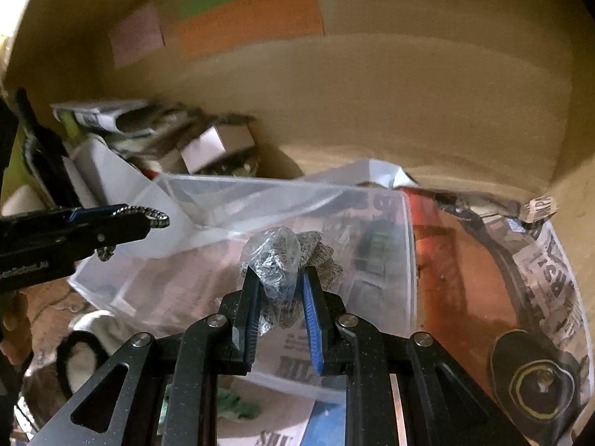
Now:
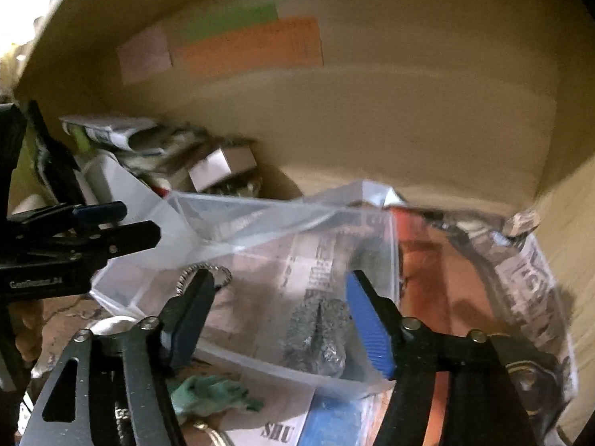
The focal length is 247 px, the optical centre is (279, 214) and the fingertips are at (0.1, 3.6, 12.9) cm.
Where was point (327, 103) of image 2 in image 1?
[329, 76]
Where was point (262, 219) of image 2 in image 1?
[260, 201]
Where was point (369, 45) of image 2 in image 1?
[372, 14]
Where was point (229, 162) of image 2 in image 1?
[223, 141]
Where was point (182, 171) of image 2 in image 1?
[174, 153]
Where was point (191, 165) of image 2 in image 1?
[183, 145]
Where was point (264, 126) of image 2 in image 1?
[262, 103]
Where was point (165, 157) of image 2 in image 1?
[155, 138]
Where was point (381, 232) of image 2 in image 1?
[392, 215]
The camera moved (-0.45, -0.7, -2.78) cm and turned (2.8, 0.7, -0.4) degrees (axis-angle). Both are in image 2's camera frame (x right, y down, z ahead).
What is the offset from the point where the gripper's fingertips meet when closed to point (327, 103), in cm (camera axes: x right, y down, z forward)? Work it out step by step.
In image 1: (329, 76)
Lens distortion: too large to triangulate
Depth by eye ≈ 27.9 cm
Right of the camera ≈ 5.9 cm
Down from the camera ≈ -13.6 cm
From the fingertips = (right, down, depth) - fingertips = (5.9, -13.6, 27.9) - (0.1, 3.6, 12.9) = (5.8, -17.2, 15.0) cm
Between the fingers? no
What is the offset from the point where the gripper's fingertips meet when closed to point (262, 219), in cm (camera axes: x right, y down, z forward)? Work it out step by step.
In image 1: (260, 201)
Lens distortion: small
Corrected for the turn = (260, 201) rotated by (-2.8, -0.7, 0.4) degrees = (257, 213)
Disparity in y = 213 - 219 = -6 px, too small to triangulate
Depth by eye ≈ 26.9 cm
Right of the camera = (x - centre x) · depth / focal length = (262 - 279) · 26.9 / 247 = -1.9 cm
Down from the camera = (y - centre y) · depth / focal length = (219 - 214) · 26.9 / 247 = 0.5 cm
From the fingertips = (right, down, depth) - fingertips = (-1.9, 0.5, 26.9) - (0.1, 3.6, 12.9) = (-2.0, -3.1, 14.0) cm
Between the fingers? no
